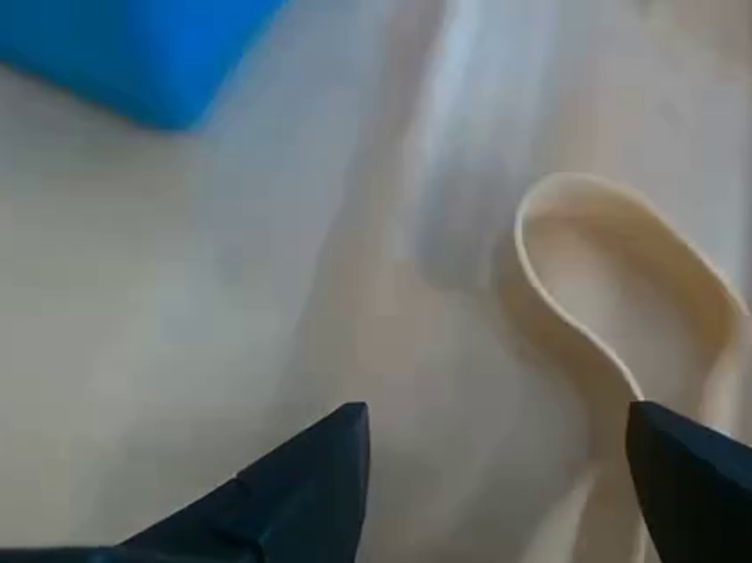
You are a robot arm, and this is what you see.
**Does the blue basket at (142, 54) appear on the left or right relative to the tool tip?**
left

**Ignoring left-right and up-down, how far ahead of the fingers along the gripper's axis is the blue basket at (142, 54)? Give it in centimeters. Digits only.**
1.9

